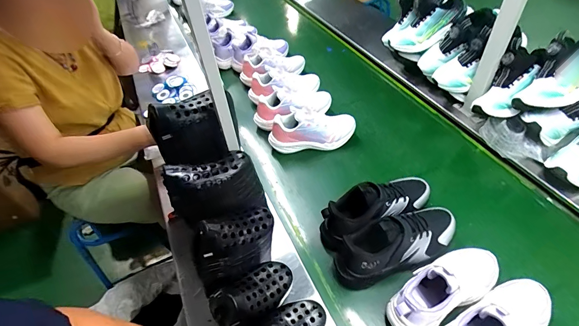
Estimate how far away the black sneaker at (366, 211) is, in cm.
68.5
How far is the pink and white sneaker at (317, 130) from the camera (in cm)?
89.0
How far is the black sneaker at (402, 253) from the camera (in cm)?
63.4
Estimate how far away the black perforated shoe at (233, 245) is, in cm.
54.2
